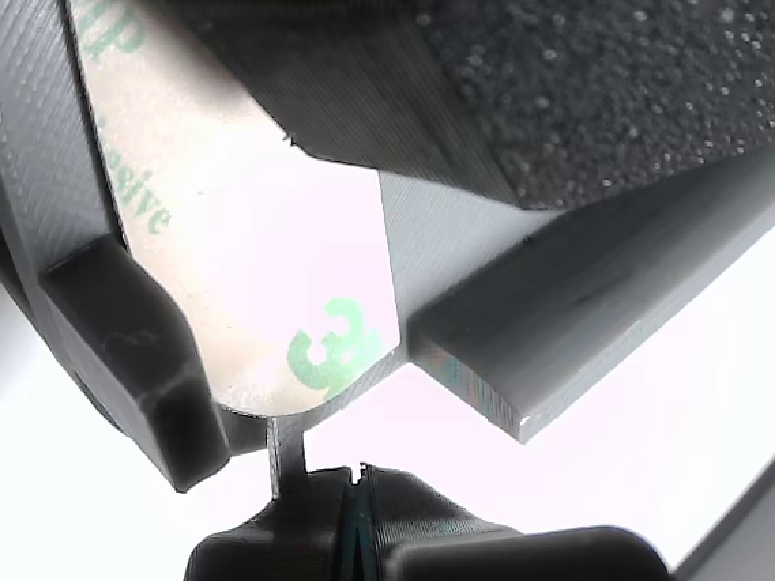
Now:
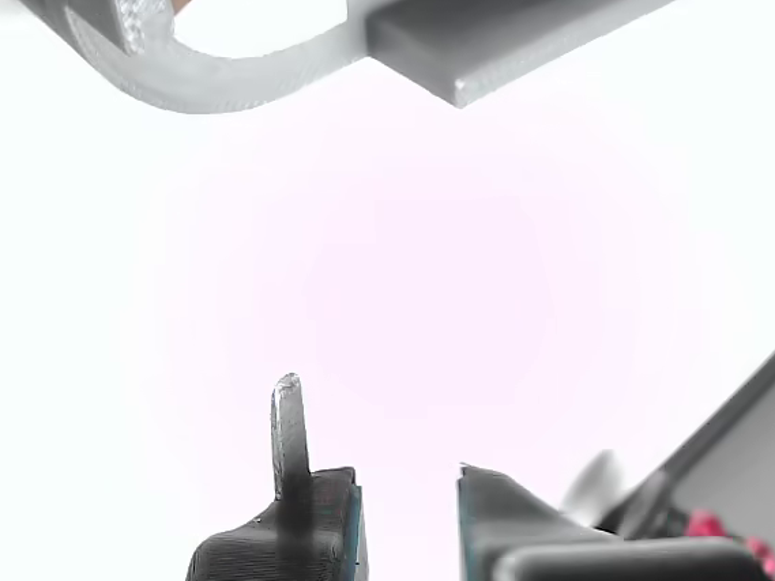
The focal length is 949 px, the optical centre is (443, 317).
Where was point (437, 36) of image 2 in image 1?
[497, 359]
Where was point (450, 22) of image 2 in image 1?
[509, 337]
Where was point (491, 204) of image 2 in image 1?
hidden
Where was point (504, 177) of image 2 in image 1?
hidden
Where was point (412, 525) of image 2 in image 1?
out of view
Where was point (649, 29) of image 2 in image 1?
hidden
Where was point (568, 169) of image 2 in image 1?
hidden
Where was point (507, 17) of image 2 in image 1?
[571, 324]
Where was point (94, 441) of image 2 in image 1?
out of view
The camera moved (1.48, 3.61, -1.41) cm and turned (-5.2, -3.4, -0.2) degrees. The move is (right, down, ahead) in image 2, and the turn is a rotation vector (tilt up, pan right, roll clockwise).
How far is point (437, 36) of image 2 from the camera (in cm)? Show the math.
Match in image 1: (497, 359)
Lens distortion: too large to triangulate
Estimated depth: about 13.4 cm
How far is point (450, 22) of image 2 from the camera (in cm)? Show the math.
Match in image 1: (509, 337)
Lens distortion: too large to triangulate
Estimated depth: about 13.6 cm
